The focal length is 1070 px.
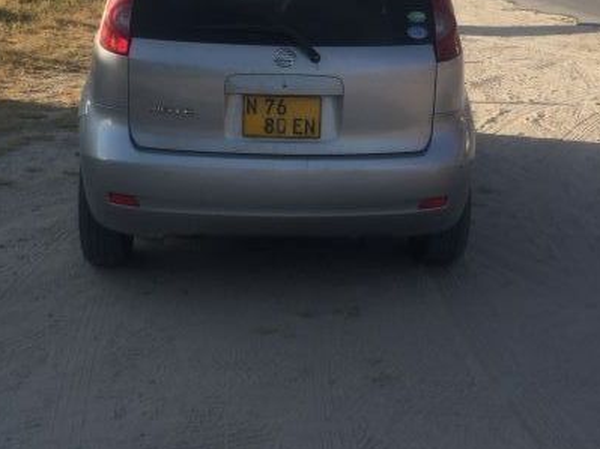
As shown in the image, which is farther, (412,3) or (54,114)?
(54,114)

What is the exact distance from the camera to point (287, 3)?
4.78 m

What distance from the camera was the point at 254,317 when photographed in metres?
4.80

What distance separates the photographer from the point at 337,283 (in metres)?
5.26

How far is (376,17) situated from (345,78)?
364 millimetres

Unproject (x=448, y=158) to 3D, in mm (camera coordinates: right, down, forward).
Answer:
(663, -295, 4777)

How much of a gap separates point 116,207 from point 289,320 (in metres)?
0.92

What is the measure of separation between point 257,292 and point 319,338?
2.03ft

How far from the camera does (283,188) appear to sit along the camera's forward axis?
4.58 metres

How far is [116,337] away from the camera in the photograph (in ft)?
15.0

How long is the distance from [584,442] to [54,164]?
4779 mm

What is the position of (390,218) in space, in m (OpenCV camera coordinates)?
(0.40, -0.03, 4.77)

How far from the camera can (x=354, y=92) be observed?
15.1 ft

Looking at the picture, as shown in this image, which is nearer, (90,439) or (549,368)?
(90,439)

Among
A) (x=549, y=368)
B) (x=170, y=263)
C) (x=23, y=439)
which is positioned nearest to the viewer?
(x=23, y=439)

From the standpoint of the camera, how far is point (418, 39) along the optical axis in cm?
472

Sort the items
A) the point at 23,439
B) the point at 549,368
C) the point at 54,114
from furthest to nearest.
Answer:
the point at 54,114
the point at 549,368
the point at 23,439

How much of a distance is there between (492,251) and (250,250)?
4.28 feet

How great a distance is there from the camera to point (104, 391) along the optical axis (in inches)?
160

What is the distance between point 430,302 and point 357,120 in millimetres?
993

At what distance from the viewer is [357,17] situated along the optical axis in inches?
186

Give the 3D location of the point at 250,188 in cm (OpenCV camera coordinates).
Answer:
(-21, -15, 458)

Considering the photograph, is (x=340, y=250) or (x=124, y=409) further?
(x=340, y=250)
